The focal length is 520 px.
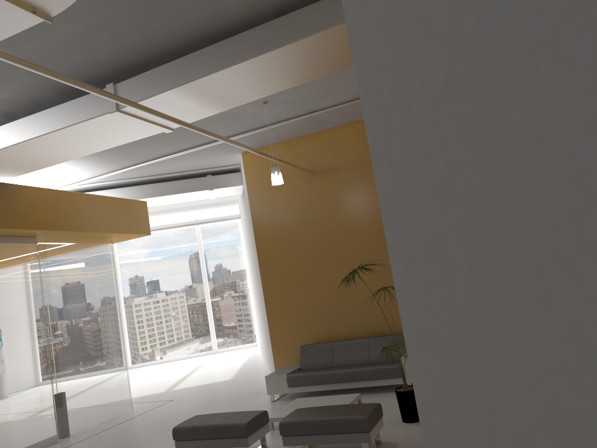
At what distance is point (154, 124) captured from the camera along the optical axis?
625cm

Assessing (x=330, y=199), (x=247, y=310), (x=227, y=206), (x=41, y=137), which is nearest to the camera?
(x=41, y=137)

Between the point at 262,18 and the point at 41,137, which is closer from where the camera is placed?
the point at 262,18

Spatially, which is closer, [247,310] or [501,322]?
[501,322]

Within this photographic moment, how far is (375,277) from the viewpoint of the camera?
352 inches

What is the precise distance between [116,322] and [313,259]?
3.93m

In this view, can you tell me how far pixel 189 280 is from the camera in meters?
17.5

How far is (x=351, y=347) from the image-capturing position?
28.3 ft

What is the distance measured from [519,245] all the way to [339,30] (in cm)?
424

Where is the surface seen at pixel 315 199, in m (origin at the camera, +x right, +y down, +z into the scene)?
(0.31, -0.45, 9.43)

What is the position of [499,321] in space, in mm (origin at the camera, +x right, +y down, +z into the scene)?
(436, 212, 1122)

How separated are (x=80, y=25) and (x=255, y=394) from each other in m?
6.82

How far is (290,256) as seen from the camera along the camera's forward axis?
9573 mm

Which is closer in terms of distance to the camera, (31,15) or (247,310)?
(31,15)

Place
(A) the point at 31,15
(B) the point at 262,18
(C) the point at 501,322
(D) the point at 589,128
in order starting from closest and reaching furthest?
(D) the point at 589,128
(C) the point at 501,322
(A) the point at 31,15
(B) the point at 262,18

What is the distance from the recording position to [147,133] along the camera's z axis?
6.61m

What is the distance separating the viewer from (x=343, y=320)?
9120 mm

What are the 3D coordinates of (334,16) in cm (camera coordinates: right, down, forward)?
(33, -190, 475)

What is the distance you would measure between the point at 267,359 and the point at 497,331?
37.0 ft

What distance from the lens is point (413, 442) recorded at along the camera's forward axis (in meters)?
5.40

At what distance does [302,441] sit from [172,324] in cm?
1260

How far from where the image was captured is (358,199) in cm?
912

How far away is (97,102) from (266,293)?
16.5 feet
